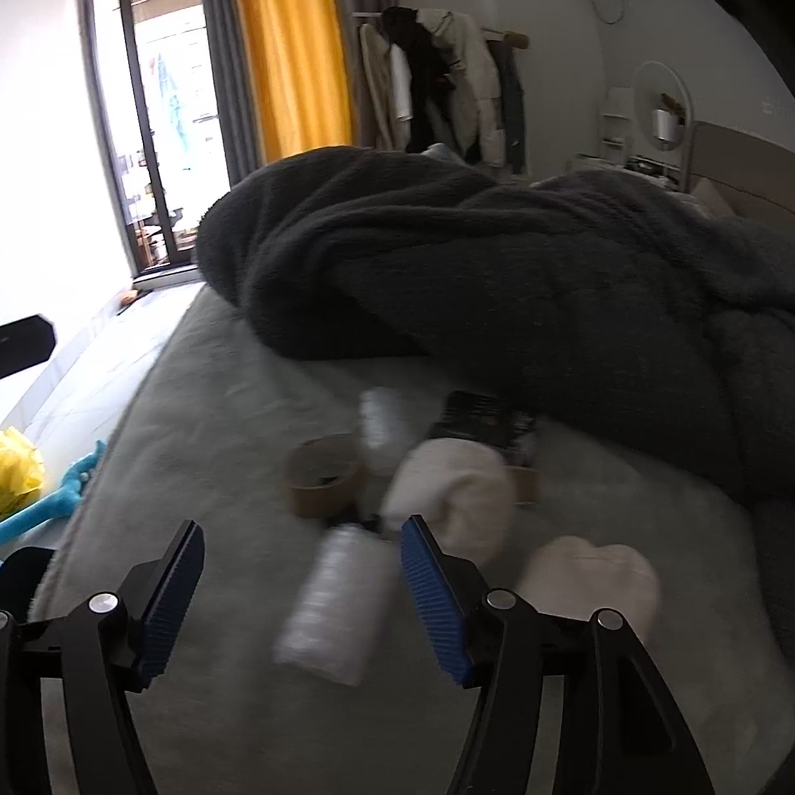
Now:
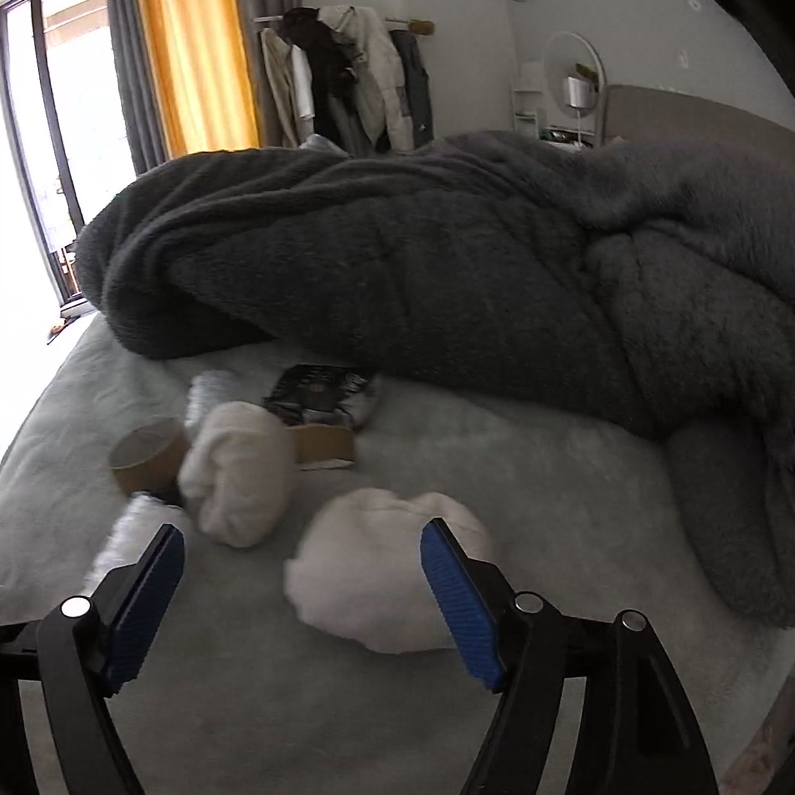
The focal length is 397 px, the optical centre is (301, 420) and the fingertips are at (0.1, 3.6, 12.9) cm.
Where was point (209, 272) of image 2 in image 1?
[386, 282]
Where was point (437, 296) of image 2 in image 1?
[599, 346]
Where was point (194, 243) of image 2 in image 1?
[366, 247]
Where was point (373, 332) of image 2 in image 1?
[539, 371]
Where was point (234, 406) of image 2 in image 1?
[463, 445]
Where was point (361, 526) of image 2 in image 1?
[576, 574]
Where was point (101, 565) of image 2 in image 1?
[311, 604]
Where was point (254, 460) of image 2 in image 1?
[493, 506]
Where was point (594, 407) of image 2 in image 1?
[705, 469]
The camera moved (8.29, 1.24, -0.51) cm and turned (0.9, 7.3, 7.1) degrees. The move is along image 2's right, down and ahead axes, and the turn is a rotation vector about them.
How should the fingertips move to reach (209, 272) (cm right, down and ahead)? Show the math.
In image 1: (386, 282)
Lens distortion: too large to triangulate
Estimated depth: about 28.4 cm
Right of the camera: about -7.1 cm
Down from the camera: about -11.3 cm
From the fingertips = (right, down, depth) - fingertips = (-7.1, -11.3, 28.4) - (0.1, 3.6, 12.9) = (-7.2, -14.9, 15.5) cm
Would the fingertips close on that exact spot? no
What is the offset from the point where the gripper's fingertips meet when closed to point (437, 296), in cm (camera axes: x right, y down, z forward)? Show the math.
In image 1: (599, 346)
Lens distortion: too large to triangulate
Estimated depth: about 24.9 cm
Right of the camera: about 9.2 cm
Down from the camera: about -8.4 cm
From the fingertips = (right, down, depth) - fingertips = (9.2, -8.4, 24.9) - (0.1, 3.6, 12.9) = (9.1, -12.0, 12.0) cm
Would the fingertips close on that exact spot? no
